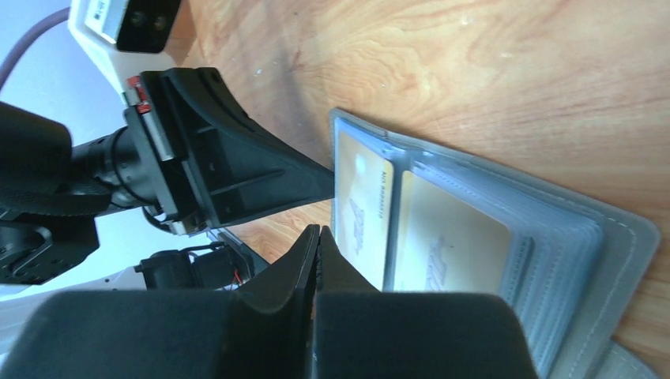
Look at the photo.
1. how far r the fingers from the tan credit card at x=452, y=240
0.055m.
